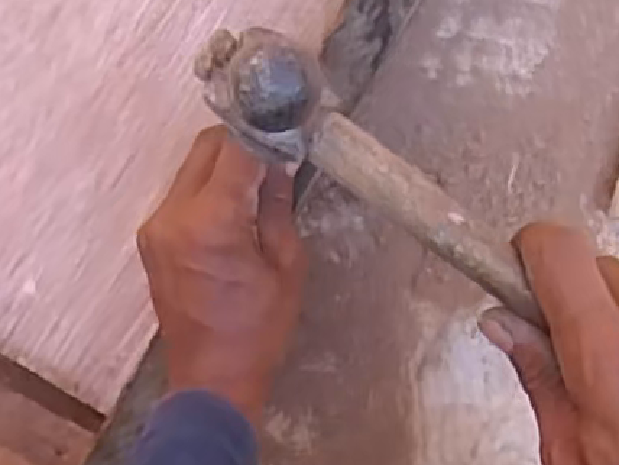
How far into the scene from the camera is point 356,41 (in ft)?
1.534

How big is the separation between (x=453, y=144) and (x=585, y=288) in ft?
0.821

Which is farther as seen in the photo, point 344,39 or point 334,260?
point 334,260

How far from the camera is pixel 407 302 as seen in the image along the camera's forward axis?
0.553m

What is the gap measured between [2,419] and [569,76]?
372mm

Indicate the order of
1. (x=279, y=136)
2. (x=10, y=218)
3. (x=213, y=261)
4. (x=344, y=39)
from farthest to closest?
(x=10, y=218) > (x=344, y=39) > (x=213, y=261) > (x=279, y=136)

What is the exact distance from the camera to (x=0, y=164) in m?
0.542

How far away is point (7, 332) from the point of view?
54.4 centimetres

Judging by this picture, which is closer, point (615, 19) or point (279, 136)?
point (279, 136)

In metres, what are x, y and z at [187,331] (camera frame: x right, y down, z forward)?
(-0.052, 0.042, 0.403)

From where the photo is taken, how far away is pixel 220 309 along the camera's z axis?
395 mm

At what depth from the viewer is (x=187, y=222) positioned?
39.2 cm

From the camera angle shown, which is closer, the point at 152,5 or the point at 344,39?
the point at 344,39

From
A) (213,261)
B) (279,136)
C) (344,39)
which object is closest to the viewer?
(279,136)

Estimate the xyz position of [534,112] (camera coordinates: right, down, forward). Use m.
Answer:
(0.130, -0.069, 0.546)

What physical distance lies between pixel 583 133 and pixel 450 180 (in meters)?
0.083

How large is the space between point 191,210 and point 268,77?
5.03 inches

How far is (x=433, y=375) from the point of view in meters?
0.553

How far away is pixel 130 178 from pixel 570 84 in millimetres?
260

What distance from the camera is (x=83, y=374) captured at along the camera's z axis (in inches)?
21.33

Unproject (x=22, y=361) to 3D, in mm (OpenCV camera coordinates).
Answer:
(-165, 74, 543)

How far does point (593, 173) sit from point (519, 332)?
24.8cm

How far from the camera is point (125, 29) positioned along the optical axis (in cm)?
54.4
